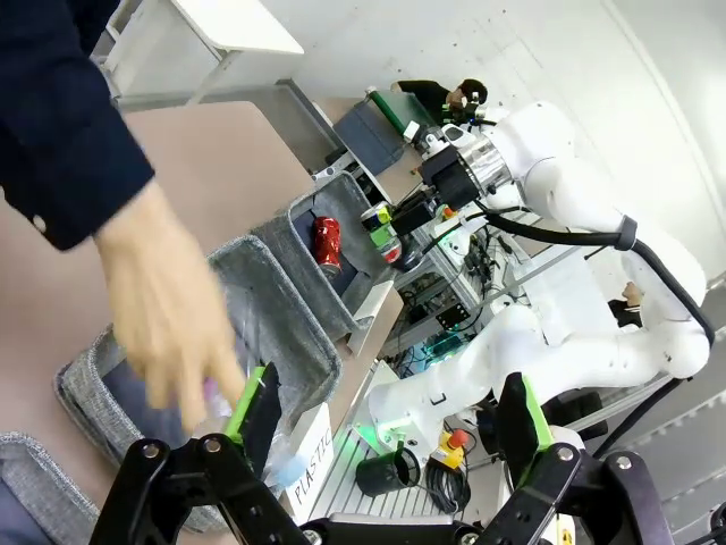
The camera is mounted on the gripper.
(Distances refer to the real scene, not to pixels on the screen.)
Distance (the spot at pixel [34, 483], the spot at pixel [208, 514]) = 0.159 meters
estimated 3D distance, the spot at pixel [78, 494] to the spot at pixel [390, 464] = 0.628 meters
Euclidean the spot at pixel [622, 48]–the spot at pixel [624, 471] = 3.263 meters
